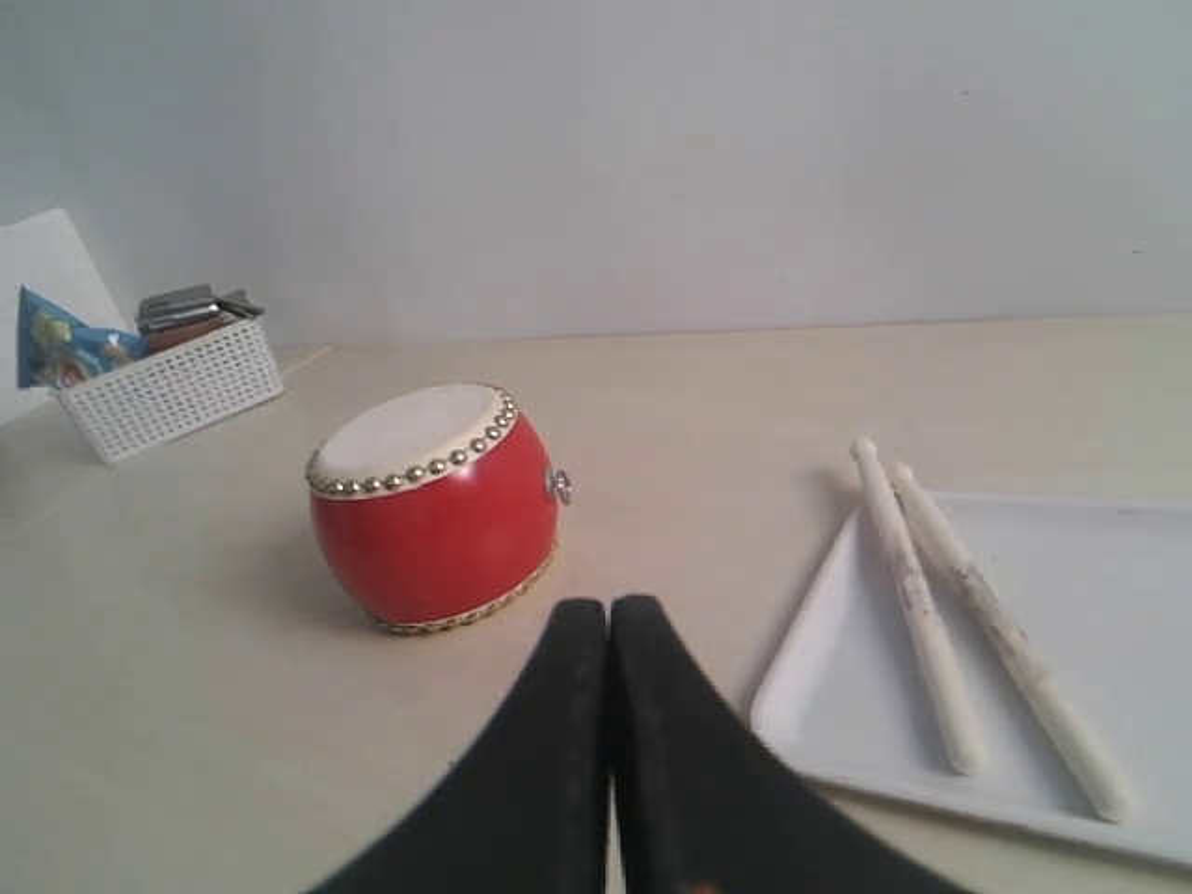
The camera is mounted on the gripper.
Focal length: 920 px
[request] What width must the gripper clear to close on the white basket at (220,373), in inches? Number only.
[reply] 3.6
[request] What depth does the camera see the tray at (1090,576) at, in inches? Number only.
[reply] 16.4
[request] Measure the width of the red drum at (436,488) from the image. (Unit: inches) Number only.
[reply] 5.4
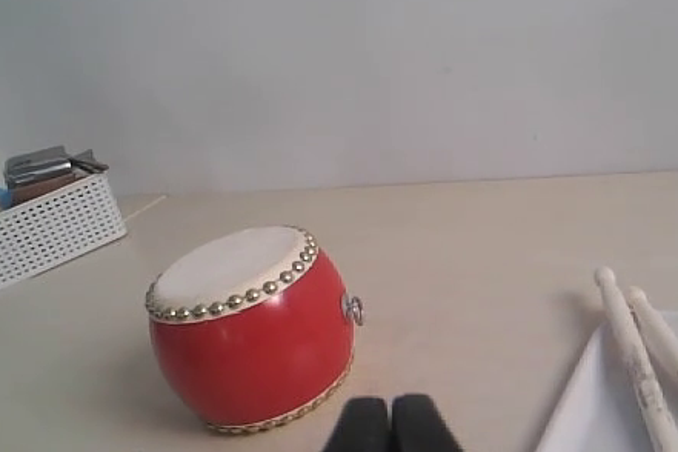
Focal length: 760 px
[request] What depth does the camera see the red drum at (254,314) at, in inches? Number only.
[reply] 18.7
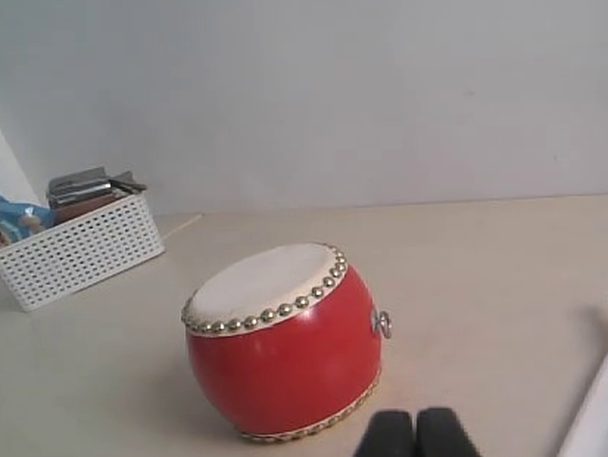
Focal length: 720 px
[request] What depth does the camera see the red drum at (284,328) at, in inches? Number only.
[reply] 18.7
